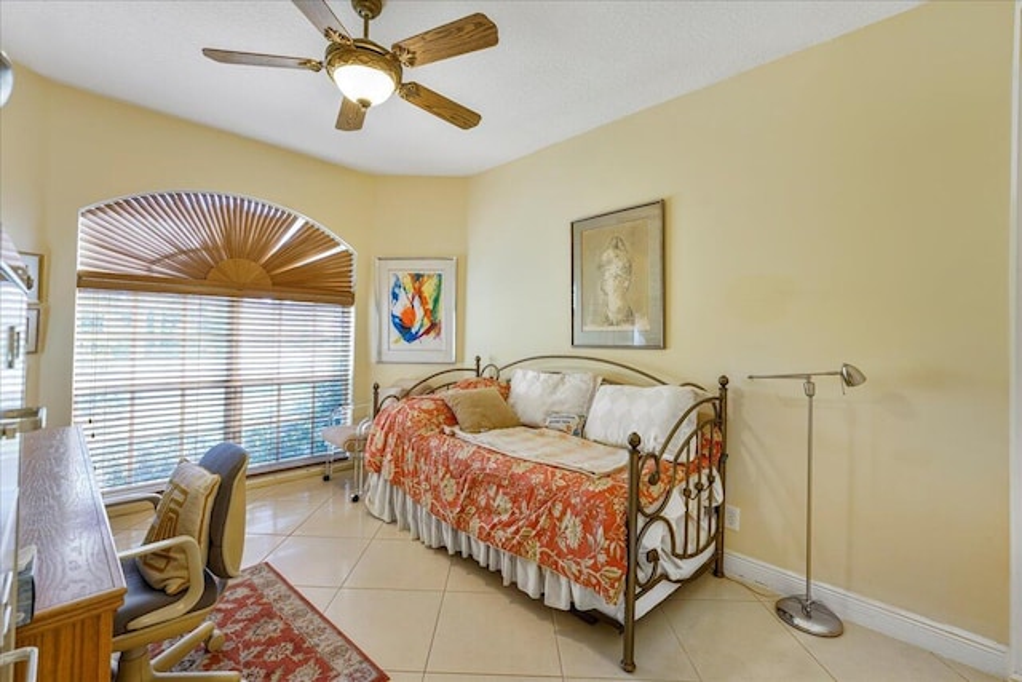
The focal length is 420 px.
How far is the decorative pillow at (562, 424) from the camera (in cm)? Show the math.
Opposite edges: (545, 419), (584, 426)
Actual span ≈ 25.9 cm
Span in the image = √((584 - 545)² + (426 - 419)²) = 40 px
Depth = focal length · actual span / span in the image = 420 · 25.9 / 40 = 271.9 cm
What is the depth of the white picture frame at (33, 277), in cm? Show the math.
Opposite edges: (32, 252), (31, 303)
Actual span ≈ 29.7 cm
Span in the image = √((32 - 31)² + (303 - 252)²) = 51 px
Depth = focal length · actual span / span in the image = 420 · 29.7 / 51 = 244.6 cm
